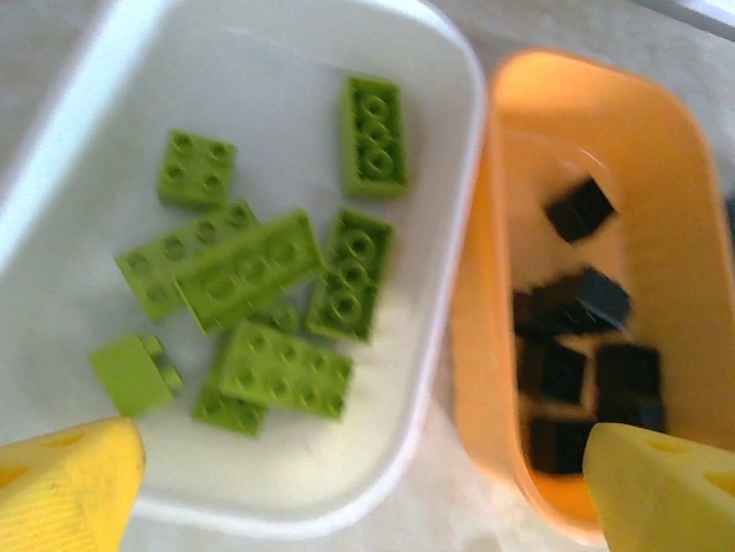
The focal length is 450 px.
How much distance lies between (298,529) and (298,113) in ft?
0.672

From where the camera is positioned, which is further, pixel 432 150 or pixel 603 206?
pixel 603 206

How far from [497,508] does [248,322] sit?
6.88 inches

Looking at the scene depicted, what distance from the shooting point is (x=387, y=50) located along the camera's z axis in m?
0.243

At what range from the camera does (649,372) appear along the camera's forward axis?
0.273 meters

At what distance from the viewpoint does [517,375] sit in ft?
0.864

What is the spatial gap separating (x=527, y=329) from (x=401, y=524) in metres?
0.124

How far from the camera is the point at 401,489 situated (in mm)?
235

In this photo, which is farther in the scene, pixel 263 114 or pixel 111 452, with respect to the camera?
pixel 263 114

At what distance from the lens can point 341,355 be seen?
21.7cm

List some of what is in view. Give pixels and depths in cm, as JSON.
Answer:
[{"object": "lime green bricks", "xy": [270, 311], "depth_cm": 21.8}, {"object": "black bricks", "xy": [570, 304], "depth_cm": 22.3}]

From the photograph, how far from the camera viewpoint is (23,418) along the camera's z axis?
0.611 ft

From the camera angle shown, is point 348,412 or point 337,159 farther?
point 337,159

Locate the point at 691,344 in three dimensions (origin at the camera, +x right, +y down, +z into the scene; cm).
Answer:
(19.9, 3.9, 26.8)

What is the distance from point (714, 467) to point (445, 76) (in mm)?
212

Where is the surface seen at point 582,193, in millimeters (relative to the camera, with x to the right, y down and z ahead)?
(141, -54, 283)

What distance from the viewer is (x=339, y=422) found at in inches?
9.04

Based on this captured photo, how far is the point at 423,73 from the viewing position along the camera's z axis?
243 mm
